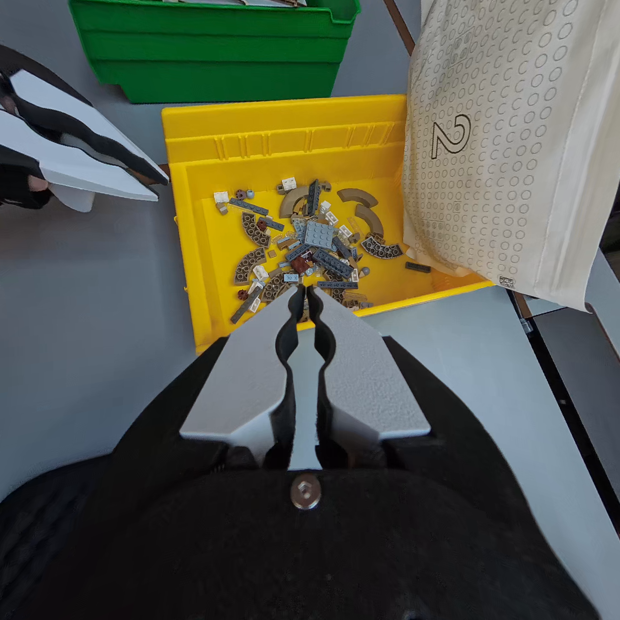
Prompt: When you look at this picture and think about how far things are from the camera, which would you say is nearer, point (x=45, y=545) or point (x=298, y=13)? Use a full sentence.
Response: Of point (x=45, y=545) and point (x=298, y=13), the one in front from the camera's view is point (x=45, y=545).

Prompt: When you look at this picture and think about how far things are from the camera, which would you say is nearer, point (x=49, y=96) or point (x=564, y=153)? Use a full sentence.
Response: Of point (x=49, y=96) and point (x=564, y=153), the one in front from the camera's view is point (x=564, y=153).

Prompt: When you look at this picture and think about how far things are from the camera, which would you say is nearer, point (x=520, y=0) or point (x=91, y=452)? Use a full sentence.
Response: Of point (x=520, y=0) and point (x=91, y=452), the one in front from the camera's view is point (x=520, y=0).

Prompt: Looking at this photo, what's the depth of point (x=112, y=237)? Report lengths in inches. Use a full sentence.
Response: The distance between the lens and point (x=112, y=237) is 11.6 inches.

Prompt: How much distance lies between point (x=49, y=96) and point (x=91, y=452), point to point? Report lengths in inches. Use a full sentence.
Response: Taking depth into account, point (x=49, y=96) and point (x=91, y=452) are 11.3 inches apart.

